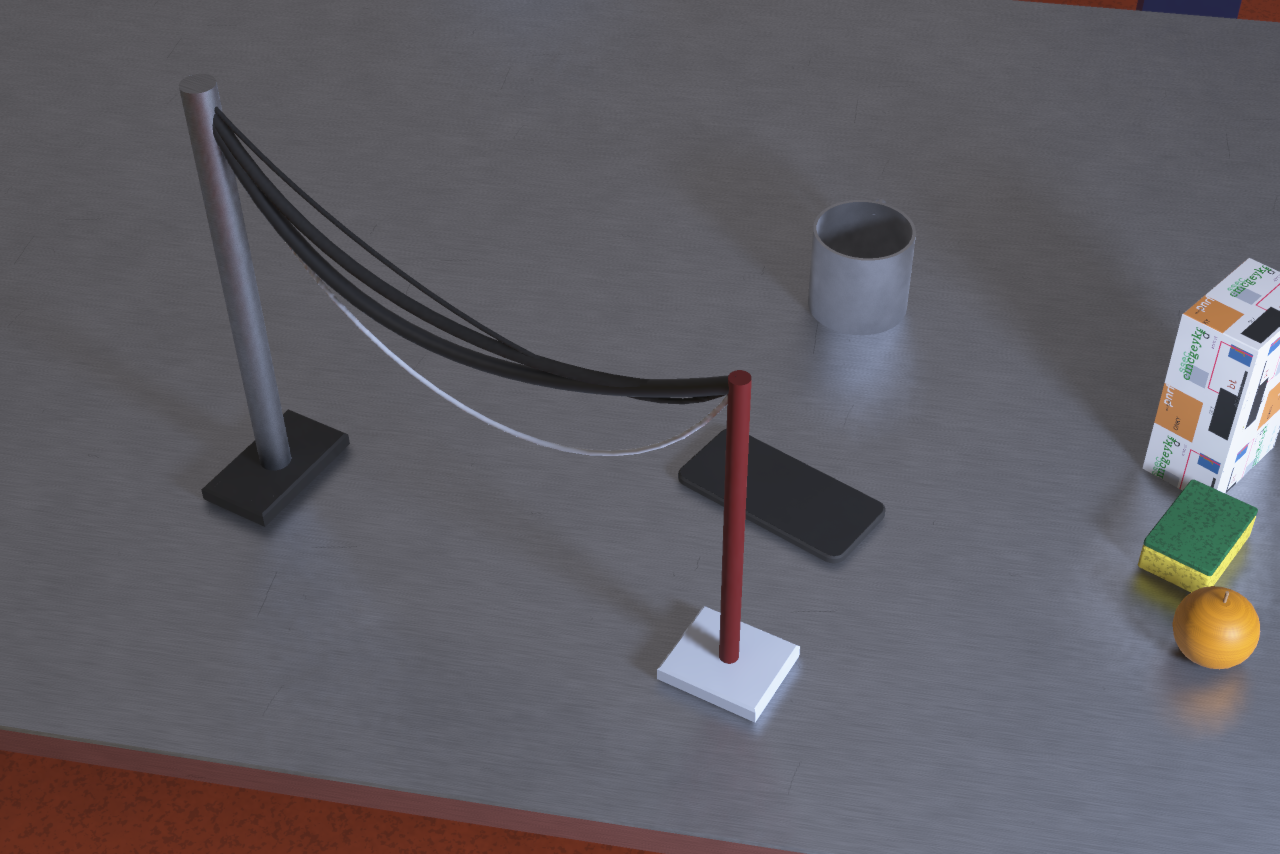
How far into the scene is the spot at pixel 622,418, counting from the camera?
4.9 ft
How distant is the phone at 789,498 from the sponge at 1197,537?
1.0 ft
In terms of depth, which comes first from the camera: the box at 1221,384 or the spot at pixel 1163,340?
The box at 1221,384
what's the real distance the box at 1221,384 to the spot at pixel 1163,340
0.8 ft
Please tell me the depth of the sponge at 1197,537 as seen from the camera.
4.4 ft
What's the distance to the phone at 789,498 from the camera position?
4.6 ft
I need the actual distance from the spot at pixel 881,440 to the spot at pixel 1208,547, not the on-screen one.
0.9 ft
